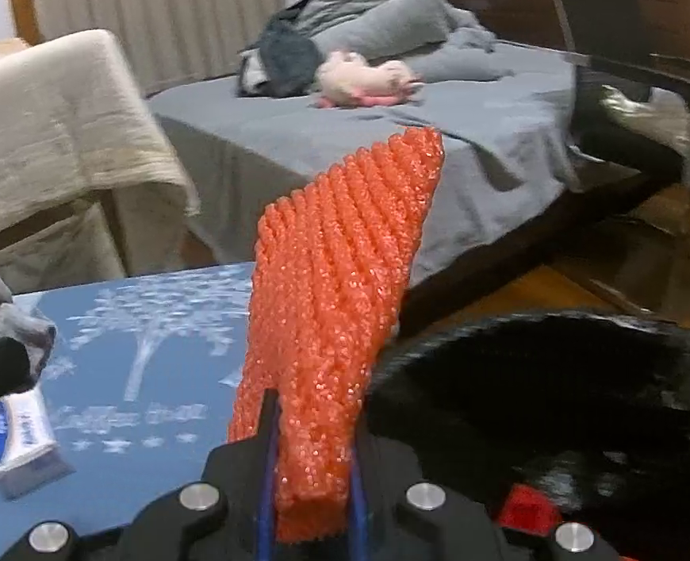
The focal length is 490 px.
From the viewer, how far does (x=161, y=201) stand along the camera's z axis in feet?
2.570

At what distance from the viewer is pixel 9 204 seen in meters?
0.662

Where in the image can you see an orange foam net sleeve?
(341, 307)

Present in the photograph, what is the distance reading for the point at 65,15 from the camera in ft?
6.564

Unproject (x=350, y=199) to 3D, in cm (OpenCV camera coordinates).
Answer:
(0.2, -2.7, 16.4)

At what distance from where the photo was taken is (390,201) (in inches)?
5.98

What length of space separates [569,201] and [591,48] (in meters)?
0.454

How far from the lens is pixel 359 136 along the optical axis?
102.1 centimetres

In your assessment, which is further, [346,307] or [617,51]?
[617,51]

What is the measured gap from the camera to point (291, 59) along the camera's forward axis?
1.640 metres

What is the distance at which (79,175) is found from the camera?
0.724 metres

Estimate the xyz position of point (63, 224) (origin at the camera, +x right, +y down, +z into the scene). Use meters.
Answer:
(-1.320, -0.272, 2.012)

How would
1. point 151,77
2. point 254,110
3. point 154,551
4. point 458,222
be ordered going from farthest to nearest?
1. point 151,77
2. point 254,110
3. point 458,222
4. point 154,551

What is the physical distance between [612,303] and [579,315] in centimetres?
98.9

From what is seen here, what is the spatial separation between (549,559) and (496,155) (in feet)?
3.615

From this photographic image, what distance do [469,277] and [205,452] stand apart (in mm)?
987

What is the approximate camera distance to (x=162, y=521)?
2.62 inches

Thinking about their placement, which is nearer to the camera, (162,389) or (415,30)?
(162,389)
